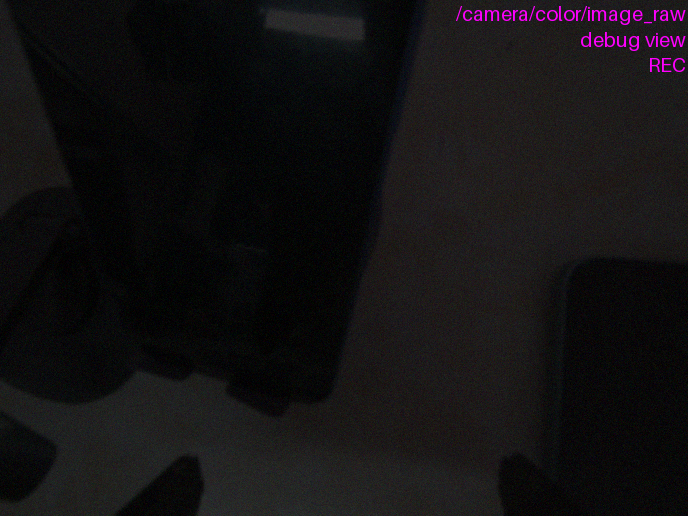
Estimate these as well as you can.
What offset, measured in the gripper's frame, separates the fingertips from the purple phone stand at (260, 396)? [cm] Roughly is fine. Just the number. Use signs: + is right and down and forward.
[-3, -1, 2]
